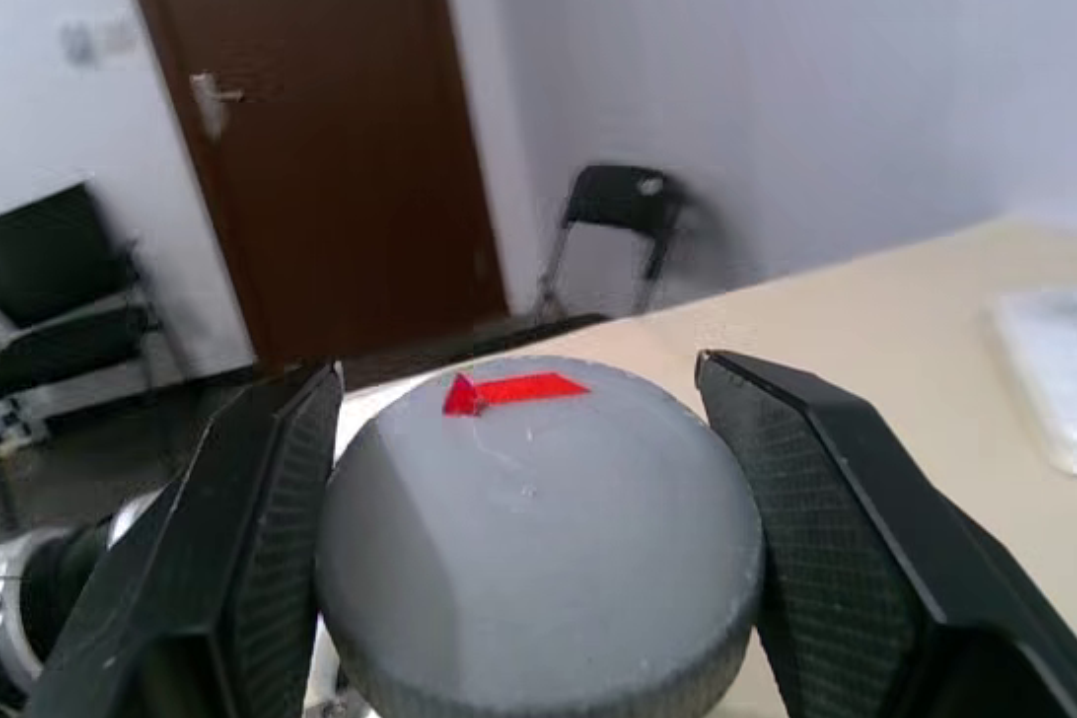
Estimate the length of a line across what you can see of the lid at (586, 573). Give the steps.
True size ≈ 4.3 cm
Edge pixels: (320, 540), (758, 595)
Size in the image = √((758 − 320)² + (595 − 540)²) = 441 px
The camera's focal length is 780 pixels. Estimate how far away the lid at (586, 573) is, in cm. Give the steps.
Distance from the camera = focal length × true size / size in the image = 780 × 4.3 / 441 = 7.6 cm
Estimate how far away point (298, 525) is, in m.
0.07
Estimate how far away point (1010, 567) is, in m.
0.06
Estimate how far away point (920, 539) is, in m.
0.06
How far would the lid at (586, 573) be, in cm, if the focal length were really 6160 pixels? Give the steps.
Distance from the camera = focal length × true size / size in the image = 6160 × 4.3 / 441 = 60.1 cm
